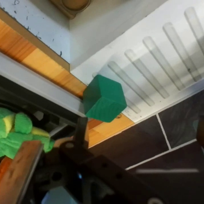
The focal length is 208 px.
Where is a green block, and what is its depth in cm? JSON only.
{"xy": [104, 99], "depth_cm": 17.4}
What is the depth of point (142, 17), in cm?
15.7
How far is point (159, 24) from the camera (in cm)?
16.0
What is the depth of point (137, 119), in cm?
25.0
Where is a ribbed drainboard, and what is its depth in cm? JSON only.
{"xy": [159, 64], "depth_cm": 19.0}
